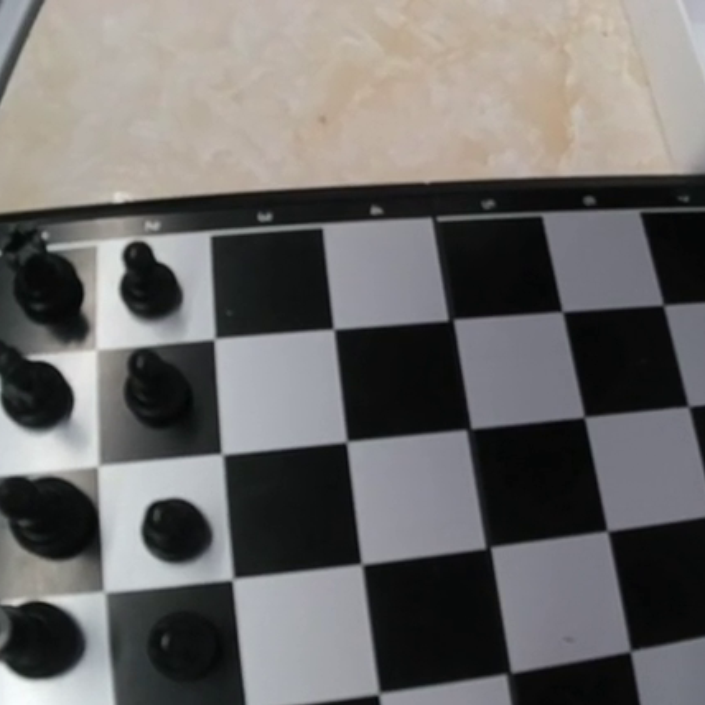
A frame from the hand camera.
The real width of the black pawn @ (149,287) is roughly 14 mm.
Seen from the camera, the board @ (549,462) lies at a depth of 220 mm.
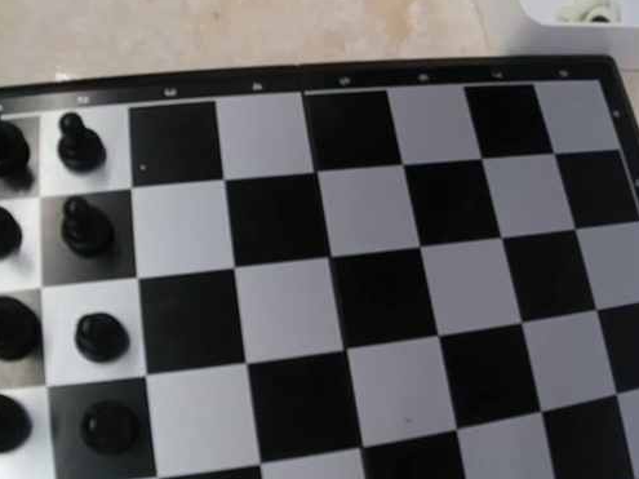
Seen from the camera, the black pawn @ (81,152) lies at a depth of 211 mm.
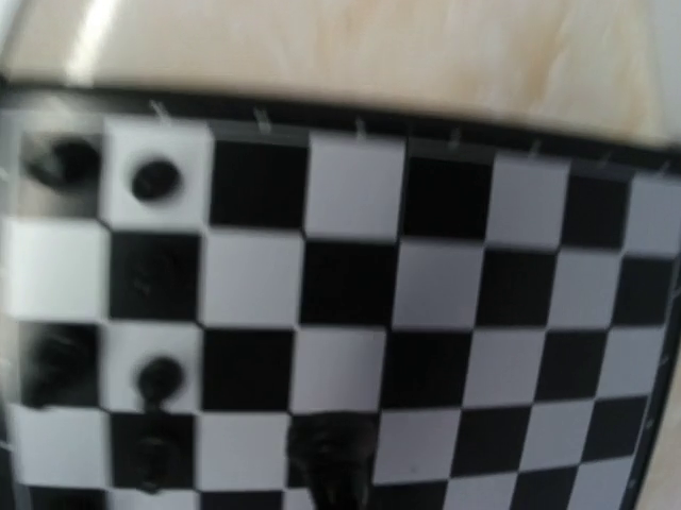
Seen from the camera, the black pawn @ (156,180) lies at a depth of 157 mm.
